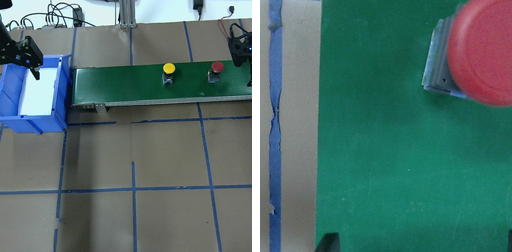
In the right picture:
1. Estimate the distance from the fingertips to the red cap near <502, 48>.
About 11.1 cm from the red cap near <502, 48>.
